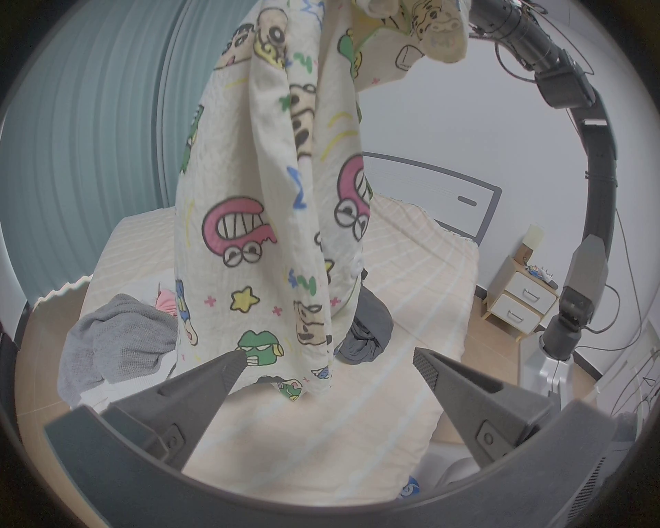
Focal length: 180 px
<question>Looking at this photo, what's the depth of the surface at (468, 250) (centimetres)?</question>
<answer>About 91.0 centimetres.</answer>
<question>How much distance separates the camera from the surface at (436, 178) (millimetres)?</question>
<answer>About 1223 millimetres.</answer>
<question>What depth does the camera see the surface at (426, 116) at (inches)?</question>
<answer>About 43.2 inches.</answer>
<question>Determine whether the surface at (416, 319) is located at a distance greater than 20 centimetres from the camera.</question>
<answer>Yes.</answer>
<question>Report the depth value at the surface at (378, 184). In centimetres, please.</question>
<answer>About 160.3 centimetres.</answer>
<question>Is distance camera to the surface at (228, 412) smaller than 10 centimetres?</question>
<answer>No.</answer>
